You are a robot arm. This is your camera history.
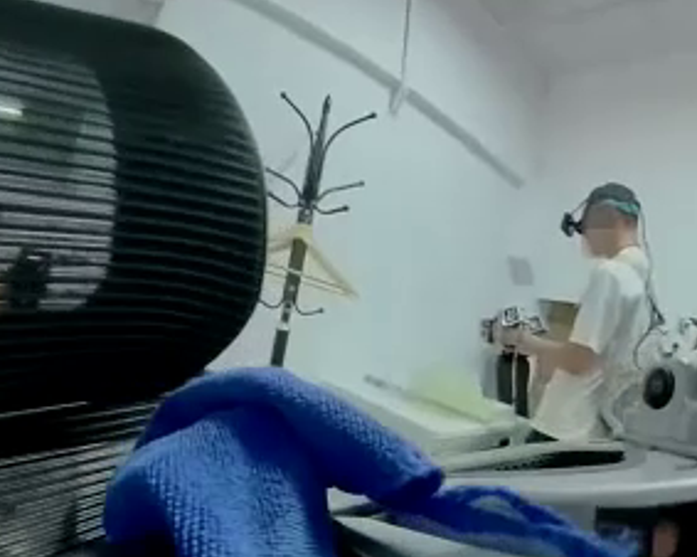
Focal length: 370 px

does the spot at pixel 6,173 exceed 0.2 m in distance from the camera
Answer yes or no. No
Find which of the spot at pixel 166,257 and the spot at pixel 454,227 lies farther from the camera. The spot at pixel 454,227 is farther.
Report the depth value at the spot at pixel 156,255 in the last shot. That's 0.103 m.
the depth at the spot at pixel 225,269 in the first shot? 0.117 m or so.
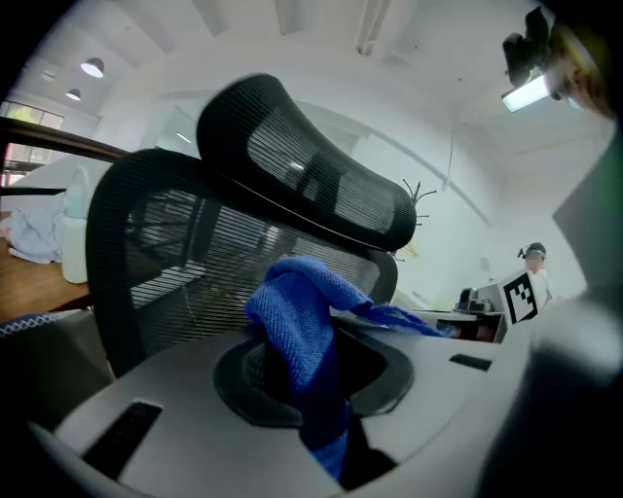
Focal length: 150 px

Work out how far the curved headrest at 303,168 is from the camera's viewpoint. That's 0.174 m.
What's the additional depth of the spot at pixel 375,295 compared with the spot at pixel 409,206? About 0.082 m.
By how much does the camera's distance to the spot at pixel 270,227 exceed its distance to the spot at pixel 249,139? 0.056 m.
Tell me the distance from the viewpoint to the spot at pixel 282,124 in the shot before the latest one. About 1.375 m from the camera.
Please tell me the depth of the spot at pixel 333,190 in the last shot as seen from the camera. Around 0.210 m.
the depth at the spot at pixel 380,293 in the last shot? Roughly 0.329 m from the viewpoint.
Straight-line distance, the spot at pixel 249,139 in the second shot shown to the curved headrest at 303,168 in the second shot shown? 0.076 m
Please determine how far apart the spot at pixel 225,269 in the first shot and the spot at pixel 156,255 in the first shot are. Around 0.023 m, point to point.
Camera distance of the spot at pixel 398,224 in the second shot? 0.251 m, roughly.
